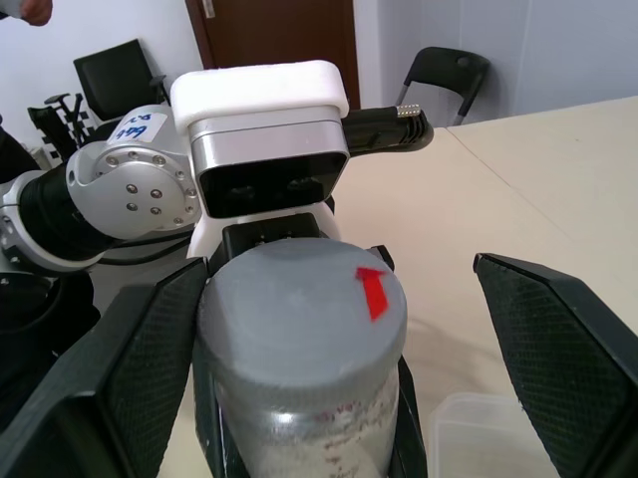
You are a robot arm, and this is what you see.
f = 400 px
Is it the case that the spot at (86, 200) is closer to the camera than the spot at (390, 349)?
1. No
2. Yes
1

Order the spot at (290, 347) and the spot at (330, 140) by distance to the camera: which is closest?
1. the spot at (290, 347)
2. the spot at (330, 140)
1

am i right that the spot at (33, 175) is further from camera than the spot at (493, 294)
1. Yes
2. No
1

Need depth of the spot at (330, 456) from the camera.
1. 6.8 inches
2. 3.2 inches
2

How far is the spot at (330, 140) from the spot at (390, 349)?
1. 2.0 inches
2. 4.3 inches
1

